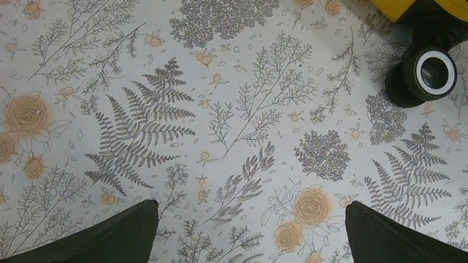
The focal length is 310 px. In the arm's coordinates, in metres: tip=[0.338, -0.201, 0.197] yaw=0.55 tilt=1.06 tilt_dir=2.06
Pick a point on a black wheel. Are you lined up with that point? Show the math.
Black wheel: at (424, 74)
Where the gripper would land, going straight down: (233, 216)
Offset right in the picture ~ 0.193 m
Offset up in the picture ~ 0.144 m
Picture right, in the arm's axes = (cos(yaw), sin(yaw)) = (cos(0.55), sin(0.55)) = (0.853, 0.523)
Picture up, in the arm's axes = (-sin(yaw), cos(yaw)) = (-0.523, 0.853)
Move = offset right * picture right + offset up * picture up = 0.193 * (0.853, 0.523) + 0.144 * (-0.523, 0.853) = (0.089, 0.224) m
New position = tip + move = (0.338, -0.201) + (0.089, 0.224) = (0.427, 0.023) m
Distance to move = sqrt(0.089**2 + 0.224**2) = 0.241 m
Lined up (within 0.02 m)? 0.241 >= 0.02, so no
